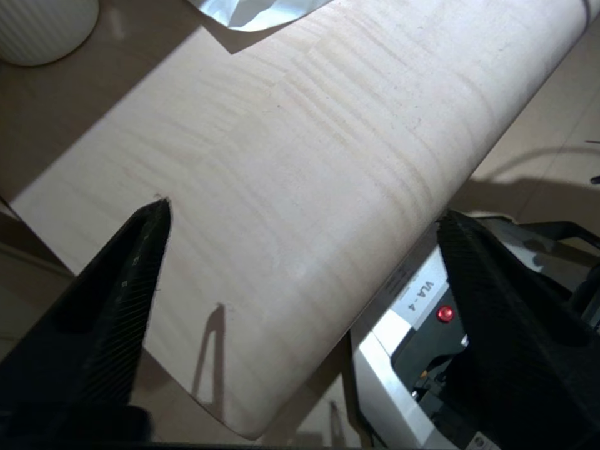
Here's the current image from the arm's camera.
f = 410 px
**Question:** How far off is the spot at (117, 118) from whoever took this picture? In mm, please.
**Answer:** 267 mm

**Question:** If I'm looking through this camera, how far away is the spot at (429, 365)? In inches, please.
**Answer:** 28.2 in

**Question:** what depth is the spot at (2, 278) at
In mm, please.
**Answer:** 602 mm

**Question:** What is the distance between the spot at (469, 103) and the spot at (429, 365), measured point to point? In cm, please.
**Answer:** 56.9 cm

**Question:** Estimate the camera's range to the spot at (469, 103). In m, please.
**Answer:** 0.261 m

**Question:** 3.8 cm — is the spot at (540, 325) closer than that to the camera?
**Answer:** No

